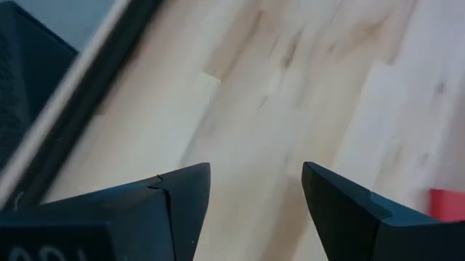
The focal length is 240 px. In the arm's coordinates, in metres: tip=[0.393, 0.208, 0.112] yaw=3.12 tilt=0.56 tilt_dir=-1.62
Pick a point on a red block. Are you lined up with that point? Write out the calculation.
Red block: pixel (446, 200)
Spot straight below the gripper: (243, 179)
Error right in the image ≈ 0.180 m
Error up in the image ≈ -0.019 m
Image right, in the arm's axes = (cos(yaw), sin(yaw)) = (cos(3.12), sin(3.12)) = (-1.000, 0.022)
Image up, in the arm's axes = (-sin(yaw), cos(yaw)) = (-0.022, -1.000)
Move = error right × image right + error up × image up = 0.180 × (-1.000, 0.022) + (-0.019) × (-0.022, -1.000) = (-0.180, 0.023) m
Target = tip + move = (0.393, 0.208) + (-0.180, 0.023) = (0.213, 0.231) m
Distance to move = √((-0.180)² + 0.023²) = 0.181 m
Lined up (within 0.02 m)? 0.181 ≥ 0.02, so no
